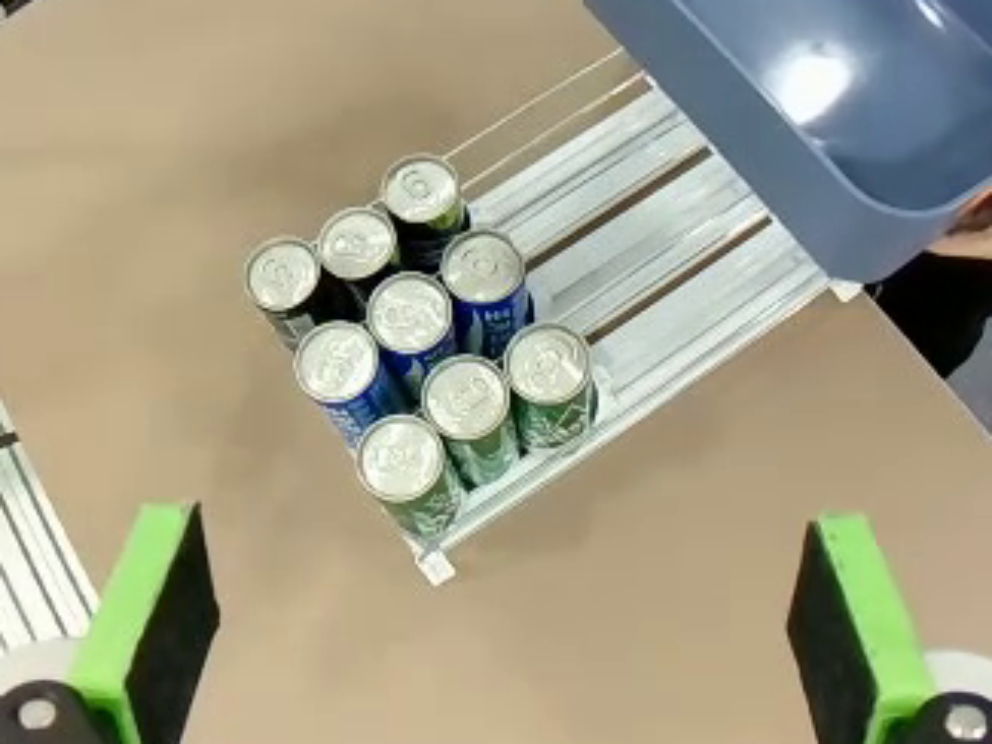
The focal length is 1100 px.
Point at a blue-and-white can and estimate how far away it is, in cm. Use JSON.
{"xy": [340, 370], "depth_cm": 65.3}
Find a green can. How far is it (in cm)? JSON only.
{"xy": [468, 400], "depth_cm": 63.9}
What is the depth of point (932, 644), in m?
0.673
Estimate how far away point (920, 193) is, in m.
0.566
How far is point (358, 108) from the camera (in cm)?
90.8
